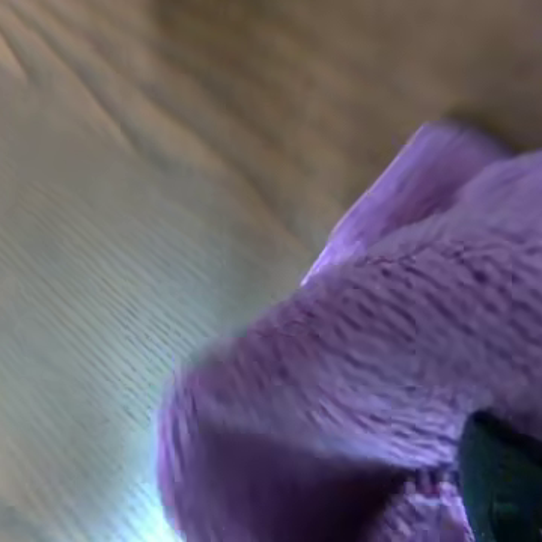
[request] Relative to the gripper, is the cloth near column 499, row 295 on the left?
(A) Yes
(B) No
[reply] B
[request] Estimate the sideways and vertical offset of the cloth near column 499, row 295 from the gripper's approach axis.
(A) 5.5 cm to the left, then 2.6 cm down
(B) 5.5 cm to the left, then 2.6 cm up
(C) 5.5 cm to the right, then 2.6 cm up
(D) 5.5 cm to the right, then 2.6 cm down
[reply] C
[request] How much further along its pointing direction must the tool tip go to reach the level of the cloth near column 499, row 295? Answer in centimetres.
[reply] 1.4 cm
